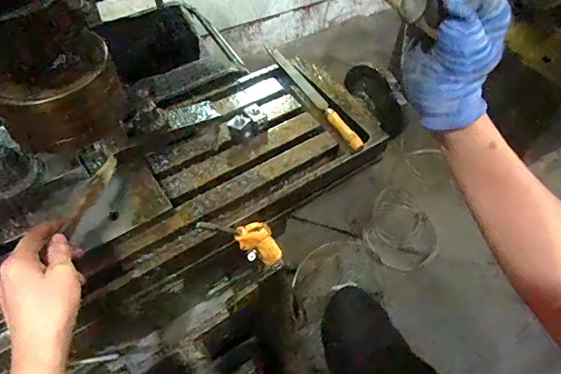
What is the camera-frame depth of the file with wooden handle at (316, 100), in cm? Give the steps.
Edges: (265, 49), (361, 149)
Real span parallel to the image plane ≈ 23.1 cm
Span in pixels = √((361 − 265)² + (149 − 49)²) = 139 px
Focal length ≈ 410 px
Distance = focal length × real span / span in pixels = 410 × 23.1 / 139 = 68.1 cm
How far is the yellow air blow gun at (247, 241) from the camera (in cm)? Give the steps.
Edges: (200, 221), (274, 267)
Real span parallel to the image plane ≈ 11.8 cm
Span in pixels = √((274 − 200)² + (267 − 221)²) = 87 px
Distance = focal length × real span / span in pixels = 410 × 11.8 / 87 = 55.6 cm
